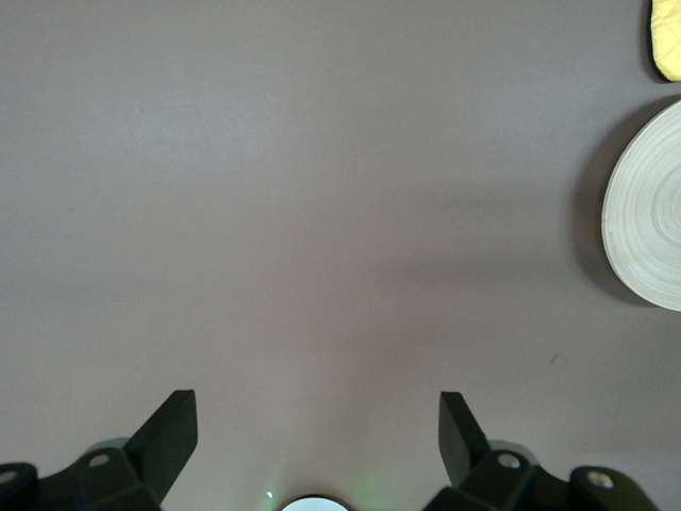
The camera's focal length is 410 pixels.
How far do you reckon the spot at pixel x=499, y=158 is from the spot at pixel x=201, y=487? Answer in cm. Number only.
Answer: 71.3
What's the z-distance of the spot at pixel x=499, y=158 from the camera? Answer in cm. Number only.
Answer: 57.0
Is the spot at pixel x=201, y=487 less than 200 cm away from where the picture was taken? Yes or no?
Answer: Yes
